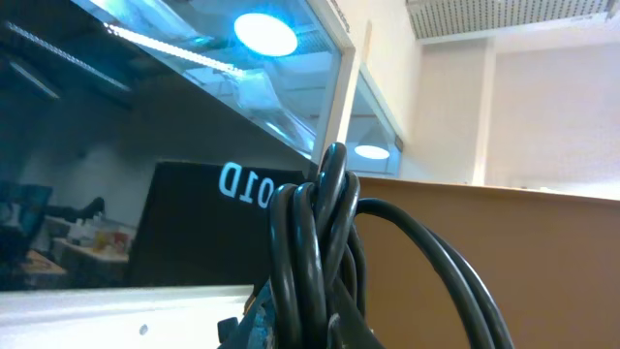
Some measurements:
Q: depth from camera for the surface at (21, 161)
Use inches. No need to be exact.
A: I'd estimate 17 in.
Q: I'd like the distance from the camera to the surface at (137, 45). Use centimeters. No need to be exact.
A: Close to 57 cm.
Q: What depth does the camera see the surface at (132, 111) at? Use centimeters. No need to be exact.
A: The surface at (132, 111) sits about 57 cm away.
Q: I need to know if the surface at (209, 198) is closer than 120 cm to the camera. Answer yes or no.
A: yes
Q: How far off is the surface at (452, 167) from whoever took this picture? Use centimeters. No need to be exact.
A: Close to 202 cm.
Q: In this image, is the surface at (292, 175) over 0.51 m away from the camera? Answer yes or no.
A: yes
